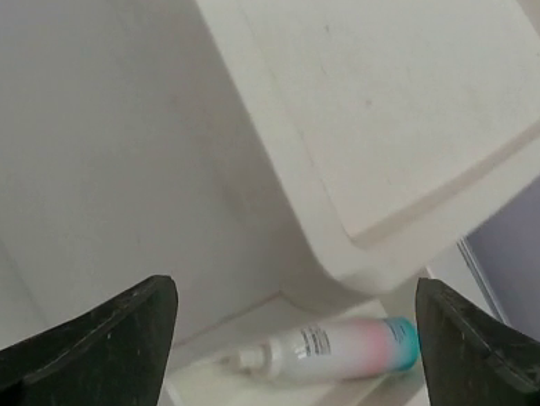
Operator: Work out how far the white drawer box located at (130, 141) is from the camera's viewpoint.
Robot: 0.193 metres
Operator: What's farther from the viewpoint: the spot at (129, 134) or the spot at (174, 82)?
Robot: the spot at (129, 134)
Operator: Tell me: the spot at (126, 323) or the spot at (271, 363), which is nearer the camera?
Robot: the spot at (126, 323)
